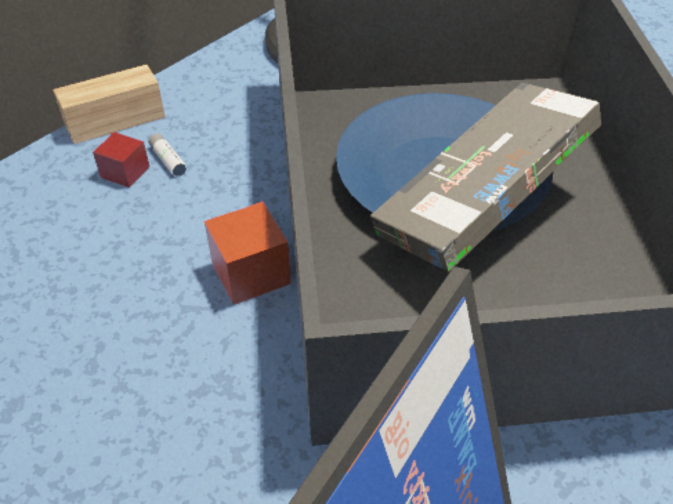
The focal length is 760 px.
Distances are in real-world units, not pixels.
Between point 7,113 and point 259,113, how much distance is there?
519mm

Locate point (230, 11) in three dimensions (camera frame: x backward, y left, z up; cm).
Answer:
(-132.4, 18.2, 41.1)

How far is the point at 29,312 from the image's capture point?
580 mm

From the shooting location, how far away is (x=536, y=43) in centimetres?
75.0

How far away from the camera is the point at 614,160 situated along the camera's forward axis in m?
0.674

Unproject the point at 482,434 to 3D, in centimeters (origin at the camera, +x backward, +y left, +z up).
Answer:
(-38.3, -7.5, -9.3)

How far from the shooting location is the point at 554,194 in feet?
2.176

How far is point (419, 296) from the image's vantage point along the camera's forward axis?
0.585m

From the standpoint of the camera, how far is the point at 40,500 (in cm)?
47.8

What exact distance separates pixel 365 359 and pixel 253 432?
0.393 ft

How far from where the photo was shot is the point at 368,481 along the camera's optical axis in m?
0.290

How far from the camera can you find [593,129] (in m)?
0.605

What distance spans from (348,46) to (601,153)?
0.259 m

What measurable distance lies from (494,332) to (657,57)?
0.312 meters
